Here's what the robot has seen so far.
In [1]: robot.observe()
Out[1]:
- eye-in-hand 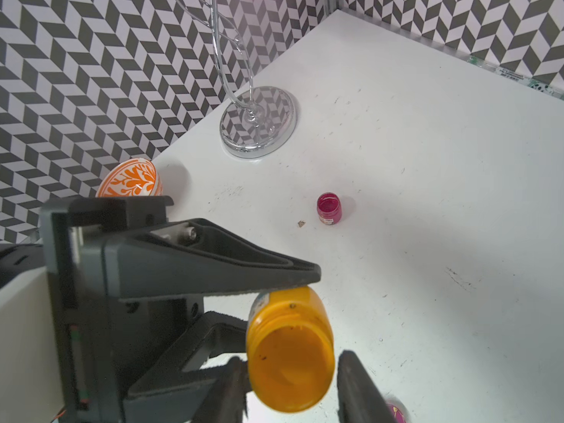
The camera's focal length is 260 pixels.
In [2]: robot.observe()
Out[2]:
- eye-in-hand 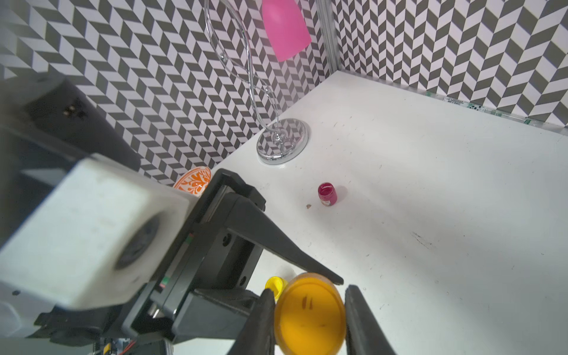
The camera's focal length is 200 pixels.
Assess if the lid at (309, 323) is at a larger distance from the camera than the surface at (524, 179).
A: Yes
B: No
B
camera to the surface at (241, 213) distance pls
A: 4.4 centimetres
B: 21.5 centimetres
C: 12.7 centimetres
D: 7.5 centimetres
C
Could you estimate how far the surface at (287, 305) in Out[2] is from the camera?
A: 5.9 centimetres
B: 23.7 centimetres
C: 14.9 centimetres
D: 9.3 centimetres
D
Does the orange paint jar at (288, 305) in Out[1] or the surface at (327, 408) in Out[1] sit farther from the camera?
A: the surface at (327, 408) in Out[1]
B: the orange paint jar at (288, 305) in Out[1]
A
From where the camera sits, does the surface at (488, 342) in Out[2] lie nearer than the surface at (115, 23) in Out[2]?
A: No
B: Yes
B
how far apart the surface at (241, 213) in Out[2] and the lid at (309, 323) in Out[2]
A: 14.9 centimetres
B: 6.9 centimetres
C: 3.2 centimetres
B
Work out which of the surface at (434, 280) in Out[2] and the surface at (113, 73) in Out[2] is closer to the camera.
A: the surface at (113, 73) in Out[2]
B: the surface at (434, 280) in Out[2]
B
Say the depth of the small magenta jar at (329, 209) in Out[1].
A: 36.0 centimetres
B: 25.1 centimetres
A
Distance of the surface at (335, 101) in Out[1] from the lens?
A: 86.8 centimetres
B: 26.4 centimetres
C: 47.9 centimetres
C
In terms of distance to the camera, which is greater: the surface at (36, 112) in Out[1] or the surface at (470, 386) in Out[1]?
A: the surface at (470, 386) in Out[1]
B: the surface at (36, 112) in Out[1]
B
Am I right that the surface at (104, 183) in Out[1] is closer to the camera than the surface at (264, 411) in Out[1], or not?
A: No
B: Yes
A
